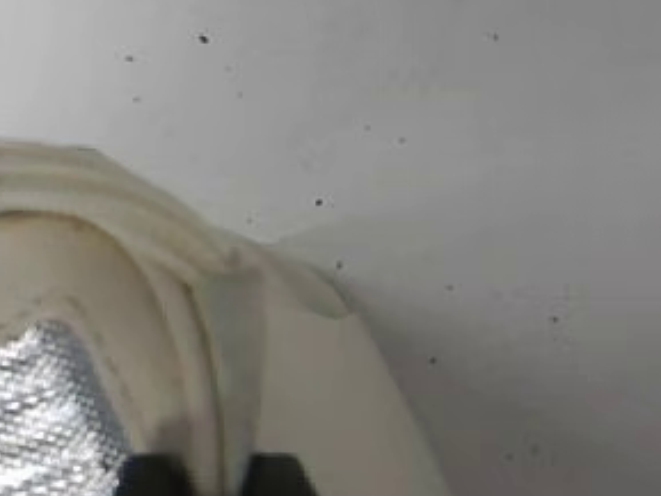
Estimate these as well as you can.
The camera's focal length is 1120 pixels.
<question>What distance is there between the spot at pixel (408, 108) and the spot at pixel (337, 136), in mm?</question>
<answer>Somewhere around 16 mm.</answer>
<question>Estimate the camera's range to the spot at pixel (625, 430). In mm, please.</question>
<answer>That's 229 mm.</answer>
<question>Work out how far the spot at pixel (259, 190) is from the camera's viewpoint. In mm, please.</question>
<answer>About 246 mm from the camera.</answer>
